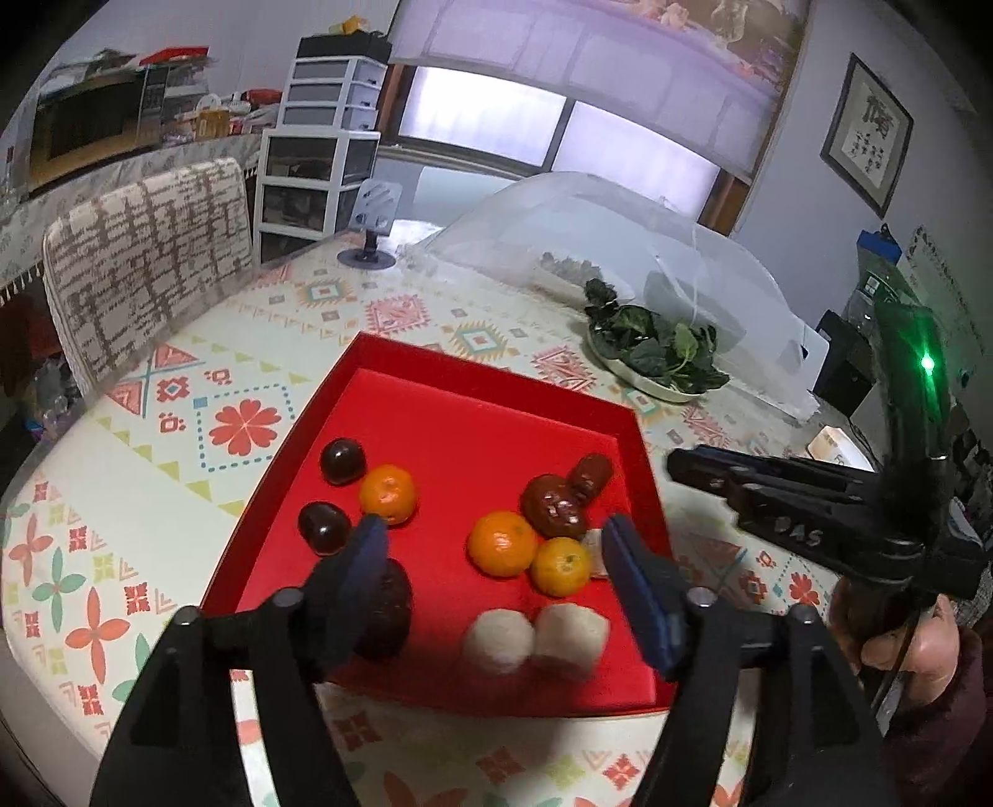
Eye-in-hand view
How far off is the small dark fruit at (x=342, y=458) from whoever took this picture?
Estimated at 19.9cm.
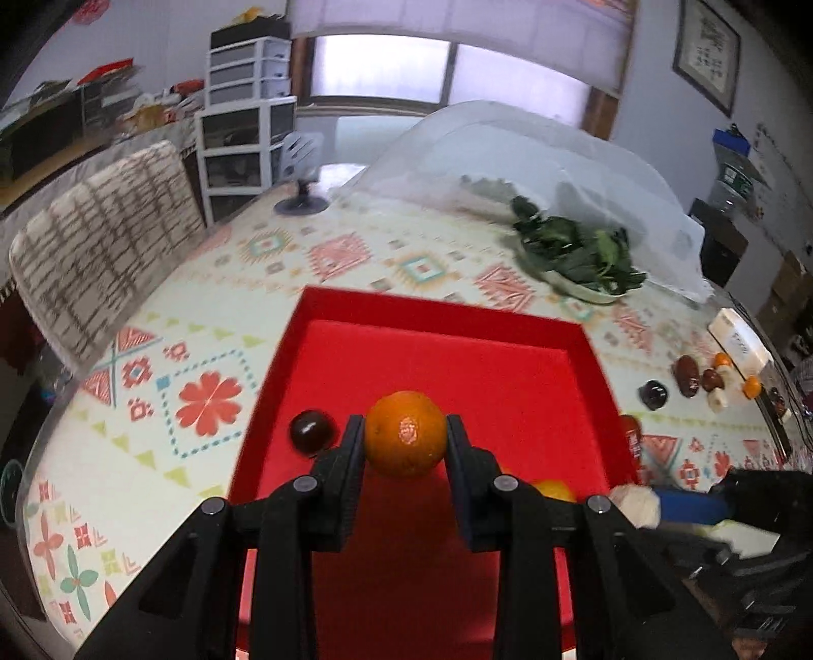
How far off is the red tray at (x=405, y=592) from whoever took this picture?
Estimated at 12.0cm.
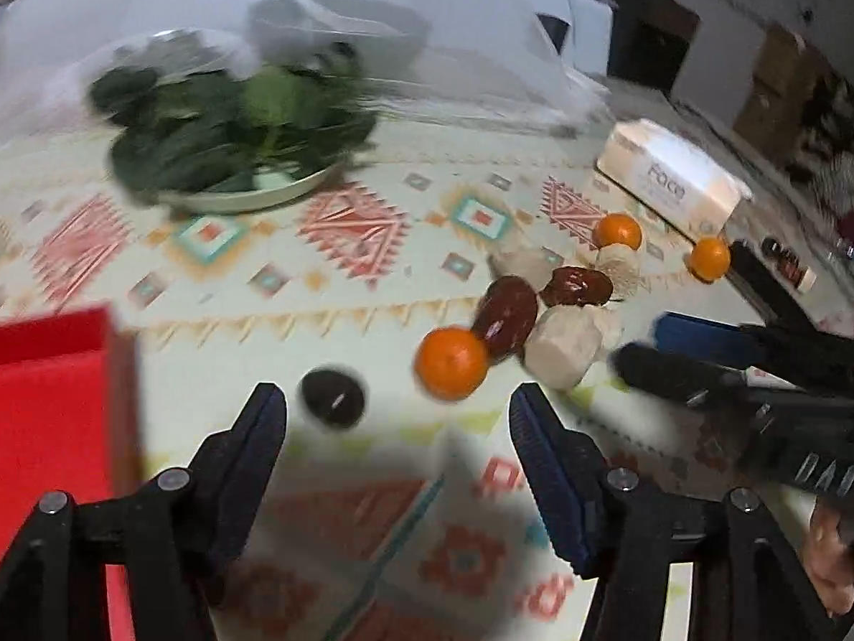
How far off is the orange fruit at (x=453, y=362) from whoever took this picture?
Estimated at 18.5cm.
